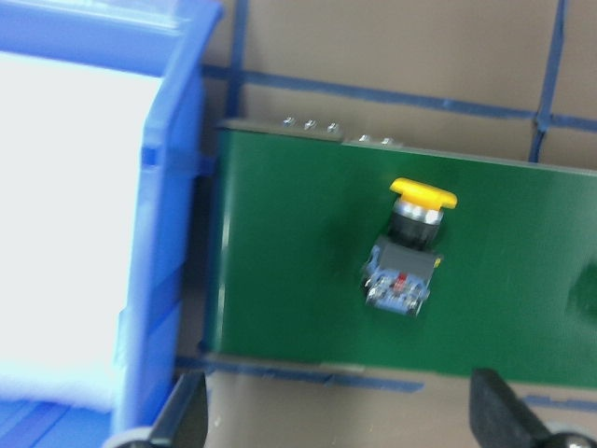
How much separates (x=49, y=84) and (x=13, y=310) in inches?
7.10

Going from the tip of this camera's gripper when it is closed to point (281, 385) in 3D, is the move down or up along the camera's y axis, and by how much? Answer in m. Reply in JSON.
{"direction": "down", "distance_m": 0.080}

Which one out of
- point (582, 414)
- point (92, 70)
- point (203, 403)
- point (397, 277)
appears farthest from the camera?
point (582, 414)

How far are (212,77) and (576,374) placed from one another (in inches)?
13.93

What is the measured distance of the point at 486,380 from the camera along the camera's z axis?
13.4 cm

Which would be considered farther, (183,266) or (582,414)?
(582,414)

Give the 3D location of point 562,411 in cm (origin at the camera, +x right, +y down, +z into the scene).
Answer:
(22.8, 16.5, 37.7)

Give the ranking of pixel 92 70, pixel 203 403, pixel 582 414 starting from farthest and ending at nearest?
pixel 582 414 > pixel 92 70 > pixel 203 403

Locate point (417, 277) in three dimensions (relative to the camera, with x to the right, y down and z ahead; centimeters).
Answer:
(7.8, 3.7, 29.3)

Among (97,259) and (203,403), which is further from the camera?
(97,259)

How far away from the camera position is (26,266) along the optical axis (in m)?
0.34

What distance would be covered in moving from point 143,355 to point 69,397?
0.15 meters

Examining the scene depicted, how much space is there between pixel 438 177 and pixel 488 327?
0.11 meters

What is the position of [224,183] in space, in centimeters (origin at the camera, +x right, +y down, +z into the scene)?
(-5.4, -2.7, 29.7)

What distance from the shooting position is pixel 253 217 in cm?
29.8

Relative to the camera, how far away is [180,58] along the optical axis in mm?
243

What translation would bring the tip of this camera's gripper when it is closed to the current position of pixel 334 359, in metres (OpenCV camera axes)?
(0.011, 0.039, 0.148)

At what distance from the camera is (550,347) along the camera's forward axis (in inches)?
12.26

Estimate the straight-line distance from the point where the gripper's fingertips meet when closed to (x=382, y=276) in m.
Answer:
0.14

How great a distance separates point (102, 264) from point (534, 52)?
0.38 m

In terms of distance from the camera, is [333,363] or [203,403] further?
[333,363]

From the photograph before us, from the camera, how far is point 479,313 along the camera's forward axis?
306mm

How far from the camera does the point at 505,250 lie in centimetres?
30.1

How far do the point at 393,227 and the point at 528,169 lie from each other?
0.10 meters

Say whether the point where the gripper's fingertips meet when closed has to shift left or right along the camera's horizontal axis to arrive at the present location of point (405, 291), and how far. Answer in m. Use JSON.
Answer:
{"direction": "right", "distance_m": 0.059}

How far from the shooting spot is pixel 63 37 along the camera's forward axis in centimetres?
30.5

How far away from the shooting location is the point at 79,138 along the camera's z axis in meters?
0.33
